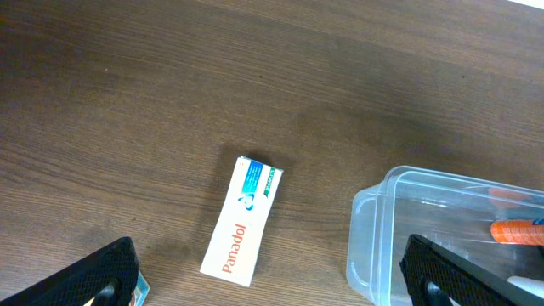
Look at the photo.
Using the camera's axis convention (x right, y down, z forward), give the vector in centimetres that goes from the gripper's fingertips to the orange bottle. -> (27.6, 5.6, 21.5)
